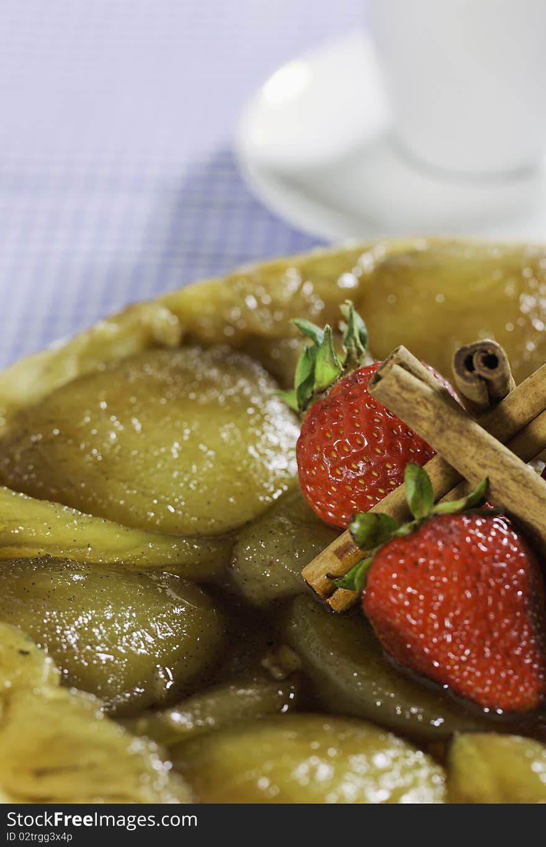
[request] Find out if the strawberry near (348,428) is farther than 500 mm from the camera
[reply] no
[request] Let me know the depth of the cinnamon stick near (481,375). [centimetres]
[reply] 28.9
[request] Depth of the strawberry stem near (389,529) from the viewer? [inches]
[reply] 11.1
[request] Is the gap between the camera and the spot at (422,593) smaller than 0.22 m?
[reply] no
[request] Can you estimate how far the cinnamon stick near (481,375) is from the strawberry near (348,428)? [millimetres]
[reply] 29
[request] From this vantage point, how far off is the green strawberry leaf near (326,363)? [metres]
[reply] 0.311
